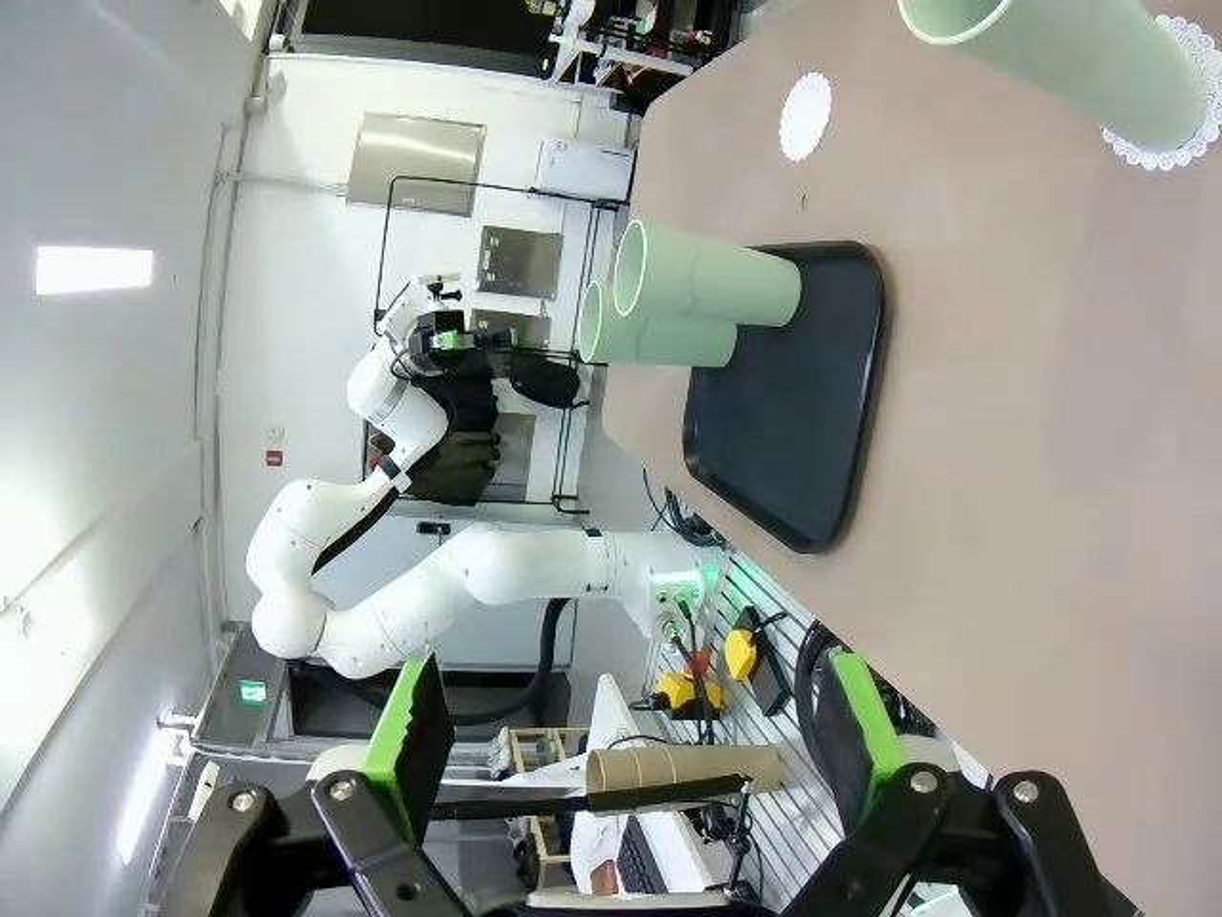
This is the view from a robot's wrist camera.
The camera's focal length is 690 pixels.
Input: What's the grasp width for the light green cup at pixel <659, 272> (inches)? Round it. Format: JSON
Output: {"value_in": 3}
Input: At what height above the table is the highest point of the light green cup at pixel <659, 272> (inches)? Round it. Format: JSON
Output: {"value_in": 6}
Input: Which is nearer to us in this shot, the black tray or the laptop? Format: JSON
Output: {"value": "black tray"}
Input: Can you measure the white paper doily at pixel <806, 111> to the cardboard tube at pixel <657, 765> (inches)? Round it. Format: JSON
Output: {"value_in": 29}
